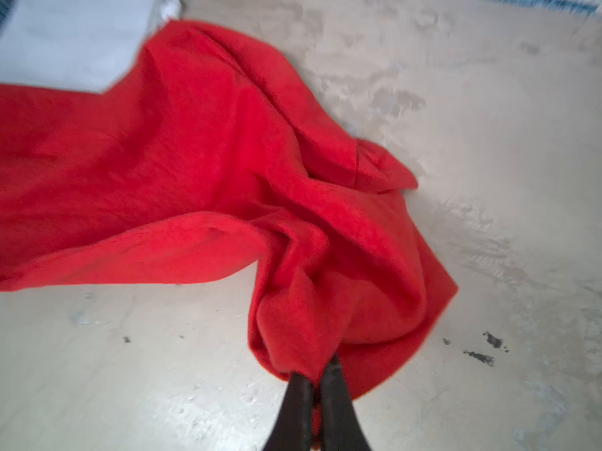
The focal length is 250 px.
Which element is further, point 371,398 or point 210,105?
point 210,105

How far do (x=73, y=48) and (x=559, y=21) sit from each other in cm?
62.0

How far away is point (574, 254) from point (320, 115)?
269 mm

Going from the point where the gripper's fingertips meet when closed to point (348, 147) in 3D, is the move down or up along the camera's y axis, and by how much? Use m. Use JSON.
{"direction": "up", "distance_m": 0.118}

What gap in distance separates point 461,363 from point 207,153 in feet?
0.948

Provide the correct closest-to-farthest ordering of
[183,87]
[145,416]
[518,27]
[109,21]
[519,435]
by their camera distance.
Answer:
[519,435], [145,416], [183,87], [518,27], [109,21]

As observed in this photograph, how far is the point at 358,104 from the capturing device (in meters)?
0.295

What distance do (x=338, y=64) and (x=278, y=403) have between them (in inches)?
13.93

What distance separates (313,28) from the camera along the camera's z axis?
342 millimetres

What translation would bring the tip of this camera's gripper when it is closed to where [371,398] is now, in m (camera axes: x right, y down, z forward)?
(0.055, 0.084, 0.112)

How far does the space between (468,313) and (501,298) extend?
3.3 cm

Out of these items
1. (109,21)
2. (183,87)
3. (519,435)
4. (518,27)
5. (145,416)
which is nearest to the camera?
(519,435)

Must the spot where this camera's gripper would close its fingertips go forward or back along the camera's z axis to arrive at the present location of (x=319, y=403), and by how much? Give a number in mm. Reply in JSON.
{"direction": "back", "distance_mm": 21}

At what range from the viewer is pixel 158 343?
24.3 centimetres

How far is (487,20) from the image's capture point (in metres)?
0.311

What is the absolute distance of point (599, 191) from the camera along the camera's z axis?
23.1 centimetres

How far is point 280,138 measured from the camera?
23.0 cm

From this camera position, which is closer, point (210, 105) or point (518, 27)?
point (210, 105)

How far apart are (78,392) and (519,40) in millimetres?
591

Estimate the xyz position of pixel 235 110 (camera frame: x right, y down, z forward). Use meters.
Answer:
(-0.063, -0.106, 0.251)

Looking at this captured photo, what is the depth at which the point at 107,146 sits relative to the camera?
0.817ft

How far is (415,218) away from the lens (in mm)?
246

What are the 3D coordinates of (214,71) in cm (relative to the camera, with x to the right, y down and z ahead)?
(-8.6, -14.4, 25.7)

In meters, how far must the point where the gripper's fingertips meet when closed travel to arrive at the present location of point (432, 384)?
0.168

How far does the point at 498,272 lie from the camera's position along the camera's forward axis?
222 mm

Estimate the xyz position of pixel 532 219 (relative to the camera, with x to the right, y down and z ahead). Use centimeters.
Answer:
(22.3, -0.6, 23.2)

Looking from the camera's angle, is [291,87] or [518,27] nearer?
[291,87]
